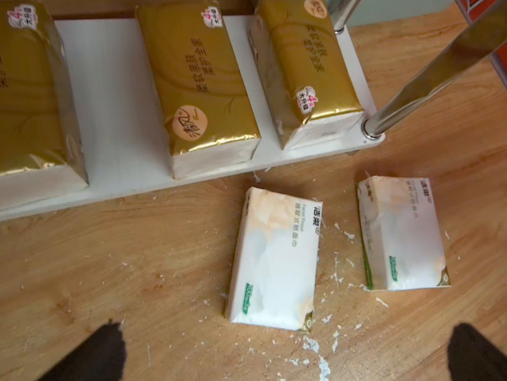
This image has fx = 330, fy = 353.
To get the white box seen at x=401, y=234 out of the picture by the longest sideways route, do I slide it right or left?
left

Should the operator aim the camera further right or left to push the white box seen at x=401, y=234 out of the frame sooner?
left

